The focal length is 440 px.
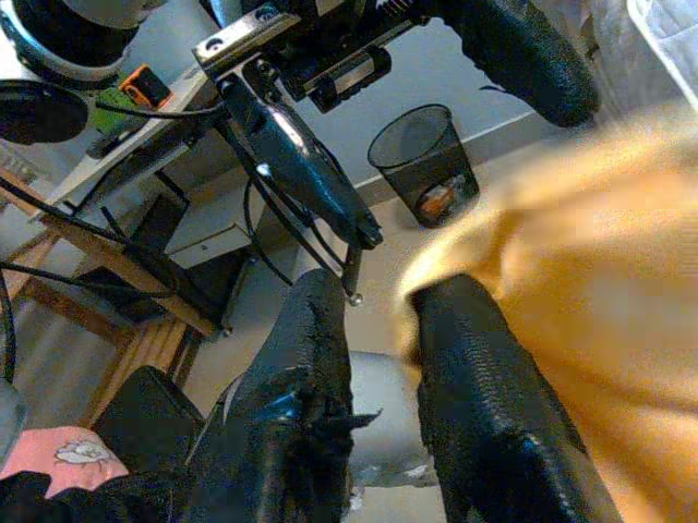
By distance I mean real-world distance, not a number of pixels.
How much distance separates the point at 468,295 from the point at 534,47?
0.09 metres

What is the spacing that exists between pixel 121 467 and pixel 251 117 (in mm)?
880

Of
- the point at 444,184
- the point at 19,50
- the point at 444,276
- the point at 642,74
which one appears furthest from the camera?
the point at 444,184

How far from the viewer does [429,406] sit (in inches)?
2.78

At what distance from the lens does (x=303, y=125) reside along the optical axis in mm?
146

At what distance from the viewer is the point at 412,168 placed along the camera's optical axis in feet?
3.21

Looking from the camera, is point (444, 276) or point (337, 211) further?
point (337, 211)

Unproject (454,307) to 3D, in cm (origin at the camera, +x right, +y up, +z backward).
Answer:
(1.9, -0.9, -7.7)

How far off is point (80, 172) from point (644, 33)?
1095 millimetres

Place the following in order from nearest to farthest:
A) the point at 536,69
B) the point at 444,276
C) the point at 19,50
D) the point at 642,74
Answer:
1. the point at 444,276
2. the point at 536,69
3. the point at 19,50
4. the point at 642,74

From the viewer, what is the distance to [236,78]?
0.15 metres

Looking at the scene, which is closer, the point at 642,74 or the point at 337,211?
the point at 337,211

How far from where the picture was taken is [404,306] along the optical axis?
3.52 inches

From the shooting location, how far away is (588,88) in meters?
0.12

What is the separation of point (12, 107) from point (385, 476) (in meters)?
0.32

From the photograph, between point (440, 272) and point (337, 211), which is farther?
point (337, 211)

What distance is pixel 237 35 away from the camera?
6.21 inches

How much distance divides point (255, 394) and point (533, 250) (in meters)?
0.06

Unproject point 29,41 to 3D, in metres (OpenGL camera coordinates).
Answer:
(-0.167, 0.115, -0.231)

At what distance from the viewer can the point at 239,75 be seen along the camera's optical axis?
6.01 inches

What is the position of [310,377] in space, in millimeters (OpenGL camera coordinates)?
(-5, -18, -64)

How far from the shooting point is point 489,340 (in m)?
0.07
